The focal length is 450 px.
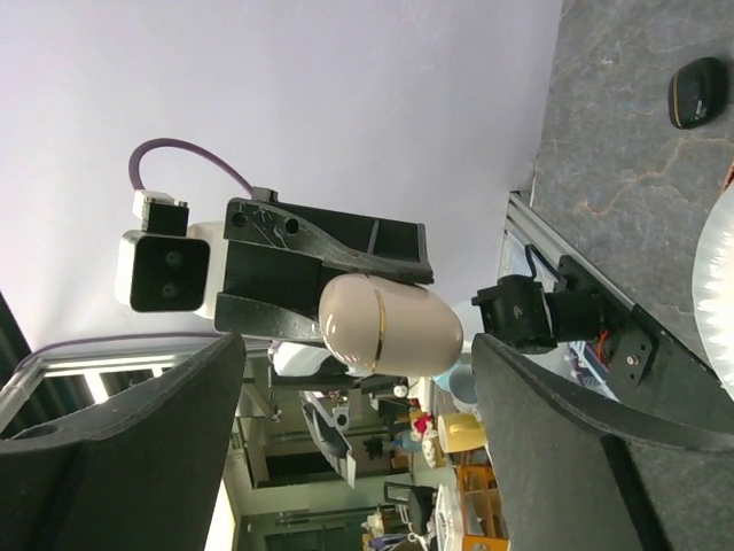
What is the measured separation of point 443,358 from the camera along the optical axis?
0.133m

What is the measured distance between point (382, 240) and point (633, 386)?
40.9cm

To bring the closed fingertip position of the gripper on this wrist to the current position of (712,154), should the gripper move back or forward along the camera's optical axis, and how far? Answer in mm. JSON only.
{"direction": "forward", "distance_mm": 225}

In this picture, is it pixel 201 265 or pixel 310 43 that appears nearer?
pixel 201 265

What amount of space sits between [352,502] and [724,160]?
5.055 meters

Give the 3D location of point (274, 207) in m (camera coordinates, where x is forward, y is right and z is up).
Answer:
(0.219, -0.044, 0.034)

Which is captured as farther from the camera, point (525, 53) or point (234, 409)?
point (525, 53)

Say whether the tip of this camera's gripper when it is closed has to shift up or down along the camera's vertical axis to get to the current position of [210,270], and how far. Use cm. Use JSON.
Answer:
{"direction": "up", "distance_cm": 2.4}

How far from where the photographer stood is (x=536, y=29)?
2.171ft

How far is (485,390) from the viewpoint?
12.8 centimetres

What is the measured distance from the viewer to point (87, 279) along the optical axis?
2.608 feet

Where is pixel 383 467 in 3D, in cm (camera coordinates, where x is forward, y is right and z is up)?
(499.4, 21.0, -213.9)

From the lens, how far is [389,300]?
138mm

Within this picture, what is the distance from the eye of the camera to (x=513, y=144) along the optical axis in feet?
2.462

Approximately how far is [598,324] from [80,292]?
83.9 centimetres

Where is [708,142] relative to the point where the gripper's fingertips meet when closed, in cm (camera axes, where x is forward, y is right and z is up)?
(22.8, 29.4, 13.4)

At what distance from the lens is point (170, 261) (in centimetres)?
24.2

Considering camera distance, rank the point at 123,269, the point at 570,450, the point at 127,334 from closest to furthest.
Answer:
the point at 570,450 < the point at 123,269 < the point at 127,334

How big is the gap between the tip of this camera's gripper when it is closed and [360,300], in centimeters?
1.8

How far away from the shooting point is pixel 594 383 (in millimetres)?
568

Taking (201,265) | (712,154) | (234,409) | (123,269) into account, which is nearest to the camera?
(234,409)

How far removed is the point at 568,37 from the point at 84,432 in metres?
0.683

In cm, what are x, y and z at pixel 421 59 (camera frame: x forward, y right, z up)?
(67.1, 8.5, 32.7)

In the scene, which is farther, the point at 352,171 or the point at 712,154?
the point at 352,171

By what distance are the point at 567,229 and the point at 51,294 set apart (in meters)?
0.874

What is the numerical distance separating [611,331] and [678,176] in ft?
0.612

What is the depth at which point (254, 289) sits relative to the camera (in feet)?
0.787
